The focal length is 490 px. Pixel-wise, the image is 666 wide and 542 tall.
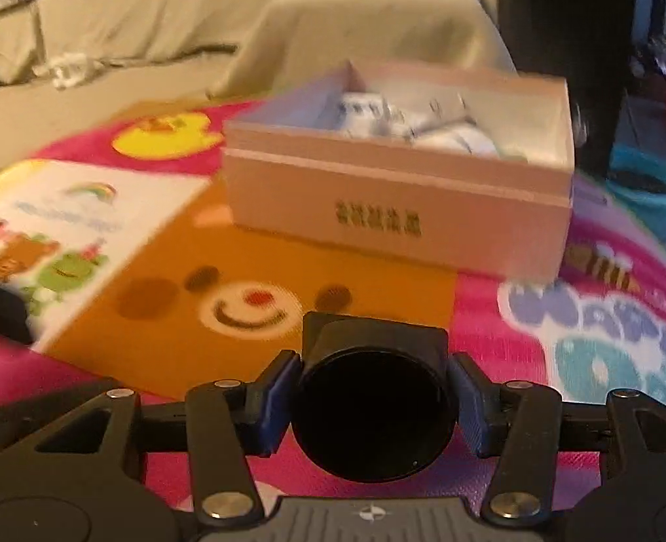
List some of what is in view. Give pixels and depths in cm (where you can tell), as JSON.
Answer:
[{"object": "play mat", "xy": [167, 303], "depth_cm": 24.8}, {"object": "pink box", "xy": [404, 191], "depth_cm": 24.2}, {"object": "draped sofa", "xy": [154, 14], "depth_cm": 111.4}, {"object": "teal basin", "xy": [653, 191]}]

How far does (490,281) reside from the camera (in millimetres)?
248

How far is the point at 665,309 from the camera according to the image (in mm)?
237

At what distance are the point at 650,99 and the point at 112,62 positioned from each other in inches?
112.44

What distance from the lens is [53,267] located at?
279 mm

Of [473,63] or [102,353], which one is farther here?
[473,63]

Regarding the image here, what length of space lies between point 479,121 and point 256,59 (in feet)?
0.949

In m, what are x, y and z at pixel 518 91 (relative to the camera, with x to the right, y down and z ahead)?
(0.150, -0.146, 0.358)

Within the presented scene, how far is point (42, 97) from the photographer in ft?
3.247

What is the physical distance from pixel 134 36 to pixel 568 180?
4.283 ft

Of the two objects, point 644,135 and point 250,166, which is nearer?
point 250,166

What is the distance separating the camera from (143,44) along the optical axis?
1.162 m

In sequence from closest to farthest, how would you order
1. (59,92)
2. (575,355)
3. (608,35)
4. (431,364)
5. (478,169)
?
(431,364) < (575,355) < (478,169) < (608,35) < (59,92)

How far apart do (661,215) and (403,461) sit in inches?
51.93

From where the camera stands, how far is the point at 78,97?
0.925 meters

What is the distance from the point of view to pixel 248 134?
266 mm

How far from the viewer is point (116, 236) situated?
1.003ft

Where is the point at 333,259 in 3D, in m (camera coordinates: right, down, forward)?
(0.000, -0.007, 0.273)
